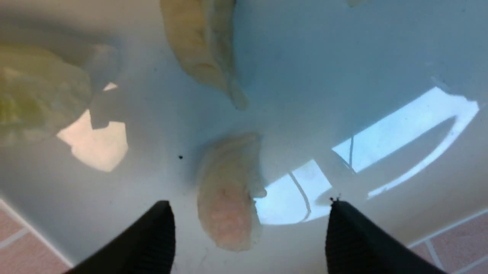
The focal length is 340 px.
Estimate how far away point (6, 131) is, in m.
0.105
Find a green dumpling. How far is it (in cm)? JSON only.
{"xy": [34, 95], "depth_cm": 9.9}
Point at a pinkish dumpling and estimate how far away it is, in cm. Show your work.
Pixel: (227, 194)
Edge pixels: (225, 138), (235, 251)
Span in the image = √((235 − 225)² + (251 − 138)²) = 113 px
Physical span ≈ 4.5 cm
Depth = focal length × physical span / span in the image = 340 × 4.5 / 113 = 13.5 cm
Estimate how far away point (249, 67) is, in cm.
12.4
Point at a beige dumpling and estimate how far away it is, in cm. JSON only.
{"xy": [202, 45], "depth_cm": 10.1}
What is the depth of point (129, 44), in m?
0.113
